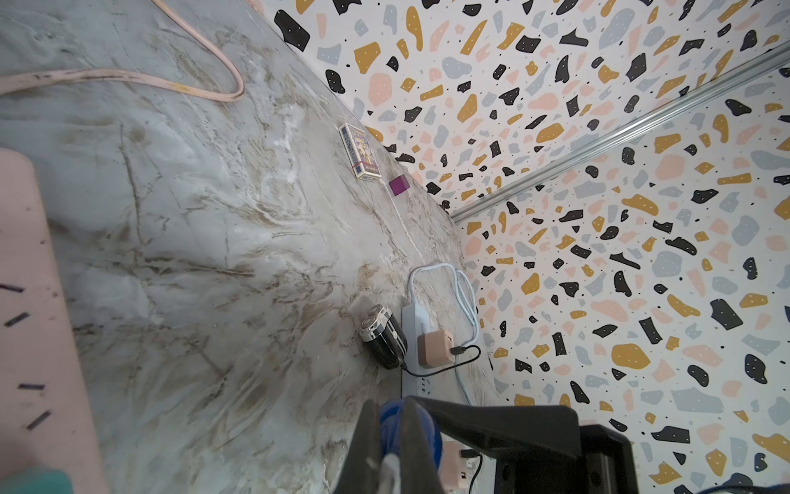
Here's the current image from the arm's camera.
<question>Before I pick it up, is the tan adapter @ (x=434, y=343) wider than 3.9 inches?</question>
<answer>No.</answer>
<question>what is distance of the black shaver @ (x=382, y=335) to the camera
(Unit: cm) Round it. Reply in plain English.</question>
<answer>The estimated depth of the black shaver @ (x=382, y=335) from the camera is 33 centimeters.</answer>
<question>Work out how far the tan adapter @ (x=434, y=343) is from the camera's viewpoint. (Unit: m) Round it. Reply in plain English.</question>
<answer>Looking through the camera, the tan adapter @ (x=434, y=343) is about 0.38 meters away.</answer>
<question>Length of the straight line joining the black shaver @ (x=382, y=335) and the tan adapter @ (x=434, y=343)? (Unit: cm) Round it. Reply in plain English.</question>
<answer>The 3D distance between the black shaver @ (x=382, y=335) and the tan adapter @ (x=434, y=343) comes to 9 centimeters.</answer>
